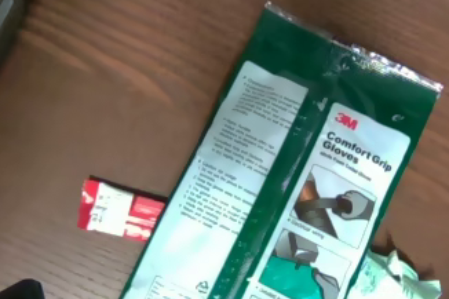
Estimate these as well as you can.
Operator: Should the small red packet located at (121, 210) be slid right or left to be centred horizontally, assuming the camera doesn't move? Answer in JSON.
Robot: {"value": "right"}
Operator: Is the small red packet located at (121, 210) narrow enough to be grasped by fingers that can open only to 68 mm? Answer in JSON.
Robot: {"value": true}
